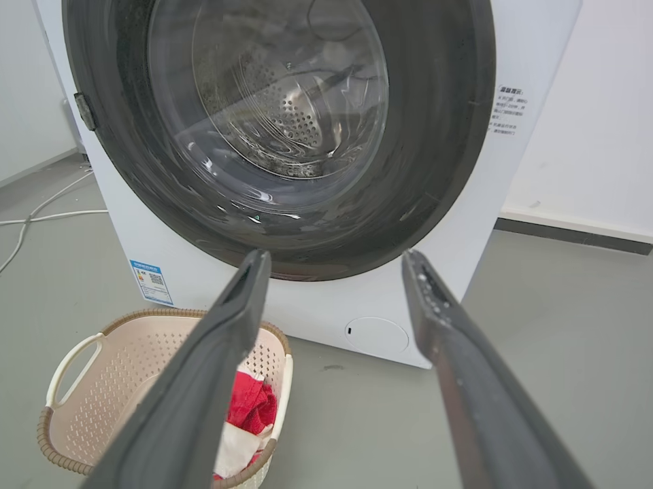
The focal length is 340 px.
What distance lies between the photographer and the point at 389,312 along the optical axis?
57.3cm

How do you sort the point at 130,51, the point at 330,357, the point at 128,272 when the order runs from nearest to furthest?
the point at 130,51 → the point at 330,357 → the point at 128,272

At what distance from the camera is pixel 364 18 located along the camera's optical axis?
1.026 ft

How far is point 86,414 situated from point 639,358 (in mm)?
1061

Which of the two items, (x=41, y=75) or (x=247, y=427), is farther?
(x=41, y=75)

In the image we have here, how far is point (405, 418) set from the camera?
0.59 meters

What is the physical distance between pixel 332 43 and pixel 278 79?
0.09m

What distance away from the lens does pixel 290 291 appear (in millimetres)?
598

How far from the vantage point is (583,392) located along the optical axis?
63.9 centimetres

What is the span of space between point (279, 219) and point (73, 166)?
1.31 metres

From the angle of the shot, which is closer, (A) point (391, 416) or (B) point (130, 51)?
(B) point (130, 51)

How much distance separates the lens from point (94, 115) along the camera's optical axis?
435 millimetres

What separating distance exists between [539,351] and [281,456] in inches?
22.67

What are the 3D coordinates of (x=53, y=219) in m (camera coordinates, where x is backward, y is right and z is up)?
(-1.038, -0.863, 0.079)

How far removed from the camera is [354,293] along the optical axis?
0.56 metres

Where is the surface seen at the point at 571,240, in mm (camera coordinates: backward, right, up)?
(-1040, 778, 13)

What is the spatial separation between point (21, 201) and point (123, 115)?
1020 millimetres

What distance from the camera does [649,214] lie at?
36.19 inches

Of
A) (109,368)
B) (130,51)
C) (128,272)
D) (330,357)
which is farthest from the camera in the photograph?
(128,272)

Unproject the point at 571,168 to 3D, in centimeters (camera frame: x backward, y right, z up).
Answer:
(-90.3, 68.1, 21.3)

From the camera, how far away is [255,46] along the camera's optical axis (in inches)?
15.86

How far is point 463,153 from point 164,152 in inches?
15.29
